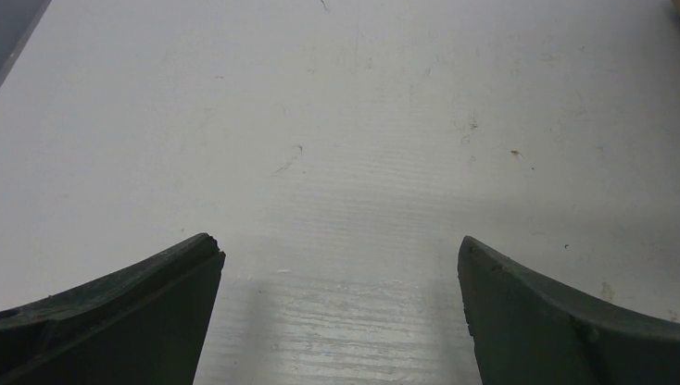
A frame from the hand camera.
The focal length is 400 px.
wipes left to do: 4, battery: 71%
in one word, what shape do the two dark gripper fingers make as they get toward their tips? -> tapered
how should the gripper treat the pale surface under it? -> keep the fingertips just clear of it so they don't scrape it.
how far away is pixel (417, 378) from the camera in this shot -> around 166 mm
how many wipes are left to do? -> there are 4 wipes left to do.
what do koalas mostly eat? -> koalas mostly eat eucalyptus leaves.
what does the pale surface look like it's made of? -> maybe painted wood
